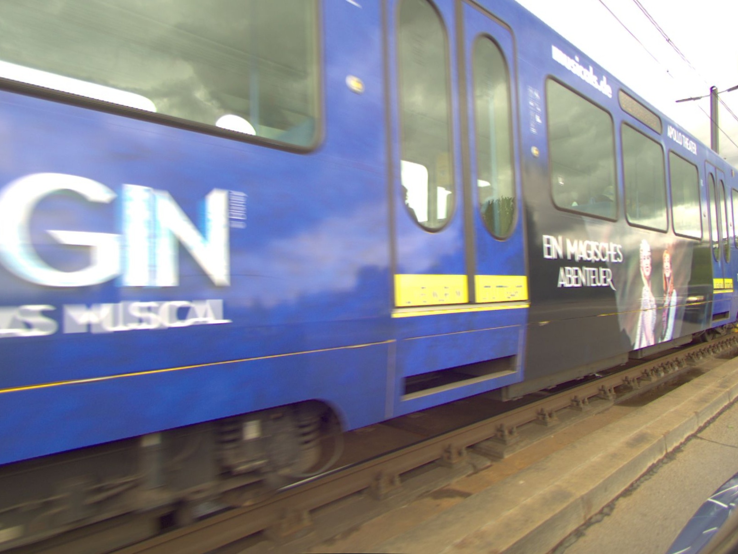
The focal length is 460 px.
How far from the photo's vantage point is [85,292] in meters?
1.52

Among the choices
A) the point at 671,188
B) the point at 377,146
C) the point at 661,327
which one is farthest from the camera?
the point at 671,188

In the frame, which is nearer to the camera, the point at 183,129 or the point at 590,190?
the point at 183,129

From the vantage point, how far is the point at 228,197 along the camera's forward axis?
6.15 ft

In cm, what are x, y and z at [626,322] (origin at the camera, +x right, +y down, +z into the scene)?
(267, 46, 486)

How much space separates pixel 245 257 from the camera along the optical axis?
1.87m

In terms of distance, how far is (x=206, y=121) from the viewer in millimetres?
1816

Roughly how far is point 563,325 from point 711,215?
17.3 feet

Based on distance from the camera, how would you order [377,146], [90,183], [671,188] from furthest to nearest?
[671,188], [377,146], [90,183]

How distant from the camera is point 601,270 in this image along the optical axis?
4333 millimetres

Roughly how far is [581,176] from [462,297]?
7370mm

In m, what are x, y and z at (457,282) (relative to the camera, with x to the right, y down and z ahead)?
(0.55, 0.03, 2.90)

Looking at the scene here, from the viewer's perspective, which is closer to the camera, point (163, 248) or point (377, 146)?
point (163, 248)

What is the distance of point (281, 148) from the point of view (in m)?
2.09

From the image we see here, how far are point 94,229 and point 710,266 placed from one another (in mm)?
8375

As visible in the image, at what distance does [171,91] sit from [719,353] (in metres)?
10.2

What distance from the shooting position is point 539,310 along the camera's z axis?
3.54m

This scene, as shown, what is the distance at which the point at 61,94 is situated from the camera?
1.51m

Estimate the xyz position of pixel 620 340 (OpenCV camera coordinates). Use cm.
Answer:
(260, 63, 483)

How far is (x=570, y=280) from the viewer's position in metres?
3.94

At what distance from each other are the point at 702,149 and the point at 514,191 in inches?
224

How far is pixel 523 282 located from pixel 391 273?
131cm

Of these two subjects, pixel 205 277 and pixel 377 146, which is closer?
pixel 205 277
